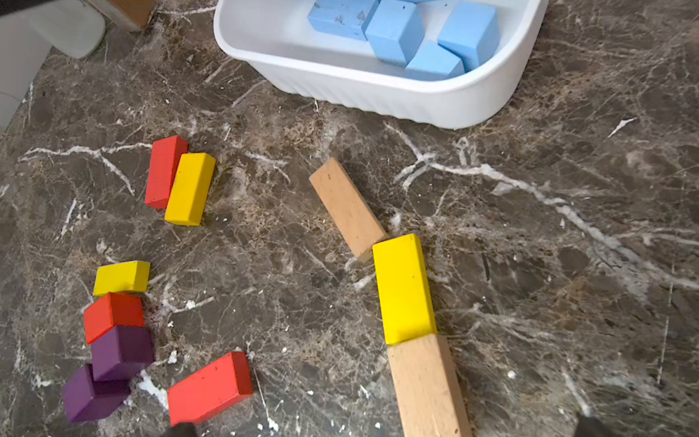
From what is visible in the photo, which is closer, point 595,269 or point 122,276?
point 595,269

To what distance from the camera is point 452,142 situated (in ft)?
0.87

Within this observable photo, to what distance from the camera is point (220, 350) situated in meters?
0.30

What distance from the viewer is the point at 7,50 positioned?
59.2 cm

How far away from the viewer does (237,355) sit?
279mm

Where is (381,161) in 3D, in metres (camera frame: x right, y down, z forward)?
(0.026, -0.040, 0.285)

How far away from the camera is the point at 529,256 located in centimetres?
21.9

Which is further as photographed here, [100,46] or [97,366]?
[100,46]

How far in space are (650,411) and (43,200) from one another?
0.58 m

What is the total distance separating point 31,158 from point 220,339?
38.5 centimetres

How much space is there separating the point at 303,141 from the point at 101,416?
0.26 meters

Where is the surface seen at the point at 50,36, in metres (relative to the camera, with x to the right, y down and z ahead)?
(-0.354, -0.203, 0.493)

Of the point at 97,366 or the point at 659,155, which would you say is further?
the point at 97,366

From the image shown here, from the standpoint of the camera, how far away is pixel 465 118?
0.24m

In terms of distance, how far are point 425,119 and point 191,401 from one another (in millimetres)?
247

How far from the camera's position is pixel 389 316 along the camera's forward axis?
23.2 centimetres

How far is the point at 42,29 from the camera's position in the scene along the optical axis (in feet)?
1.59

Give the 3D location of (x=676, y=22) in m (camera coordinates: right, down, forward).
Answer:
(0.205, -0.114, 0.220)

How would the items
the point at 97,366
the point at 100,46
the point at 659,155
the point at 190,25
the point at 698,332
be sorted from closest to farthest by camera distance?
the point at 698,332 → the point at 659,155 → the point at 97,366 → the point at 190,25 → the point at 100,46

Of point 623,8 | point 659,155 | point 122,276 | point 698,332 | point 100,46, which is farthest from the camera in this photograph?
point 100,46

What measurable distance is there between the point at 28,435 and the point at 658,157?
0.53m

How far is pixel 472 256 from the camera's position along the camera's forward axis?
0.23 m

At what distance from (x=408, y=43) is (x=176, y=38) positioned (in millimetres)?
295
